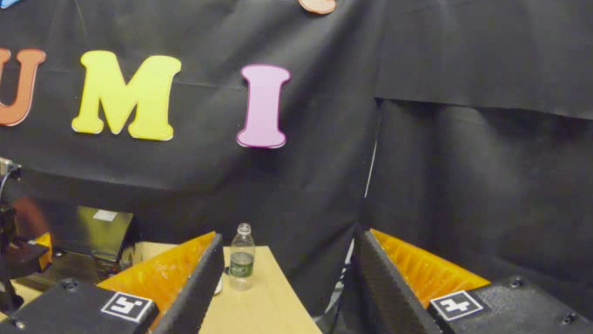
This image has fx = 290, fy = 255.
Distance of the point at <445, 247> from the lens?
Answer: It's 687mm away.
camera to the point at <403, 20> distance pls
Answer: About 839mm.
In this photo, does the point at <323, 116> lie less than 500mm from the point the shot was taken from?
Answer: No.
So how far away from us is the point at <410, 145> in this picture?
Answer: Its depth is about 850mm.
Now find how far the point at <360, 143> is from the point at <323, 116>.
Answer: Roughly 189mm.
Next: the point at <159, 216> or the point at <360, 143>, which is closer to the camera?
Answer: The point at <159, 216>, by the look of it.
